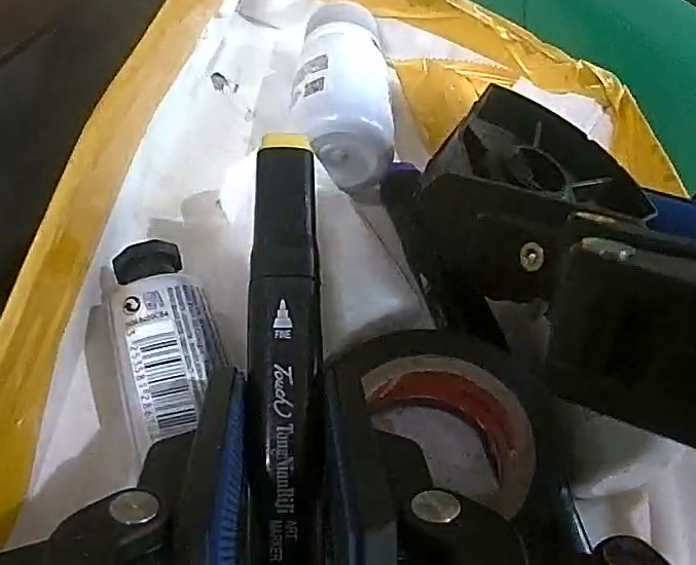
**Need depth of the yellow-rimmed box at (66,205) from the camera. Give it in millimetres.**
113 mm.

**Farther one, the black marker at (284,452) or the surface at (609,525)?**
The surface at (609,525).

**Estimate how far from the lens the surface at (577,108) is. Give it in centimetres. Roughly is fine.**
26 cm.

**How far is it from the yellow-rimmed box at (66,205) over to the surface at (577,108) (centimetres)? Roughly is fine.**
22 cm.

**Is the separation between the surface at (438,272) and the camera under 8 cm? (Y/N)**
N.

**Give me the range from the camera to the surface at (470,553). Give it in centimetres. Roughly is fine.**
7 cm.

